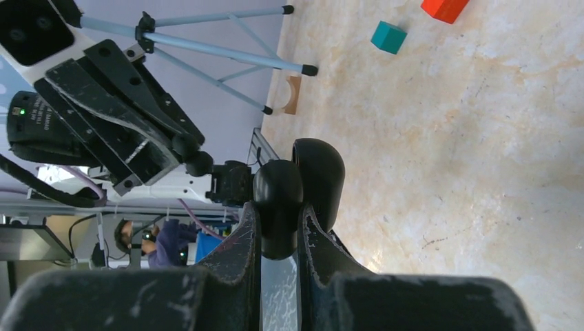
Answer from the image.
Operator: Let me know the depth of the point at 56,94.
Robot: 20.2 centimetres.
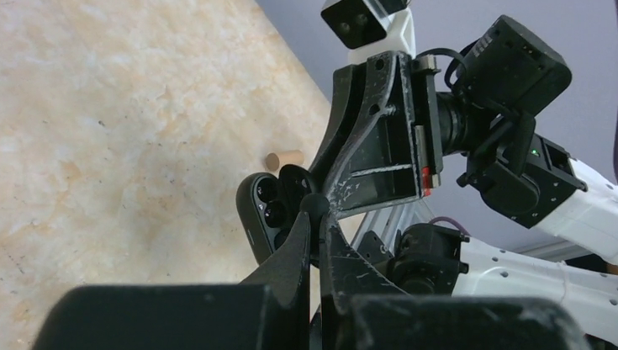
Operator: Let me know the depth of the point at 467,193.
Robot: 70.3 centimetres.
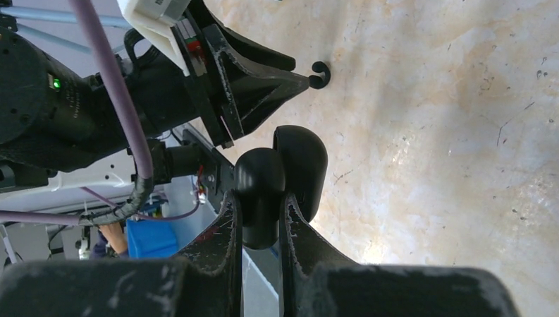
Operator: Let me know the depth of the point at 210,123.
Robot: 22.4 centimetres.
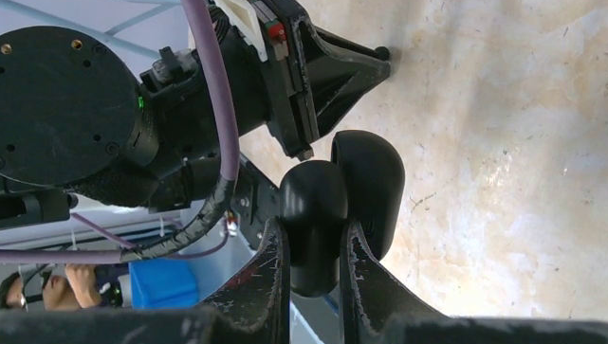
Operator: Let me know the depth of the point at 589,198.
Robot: 19.9 centimetres.
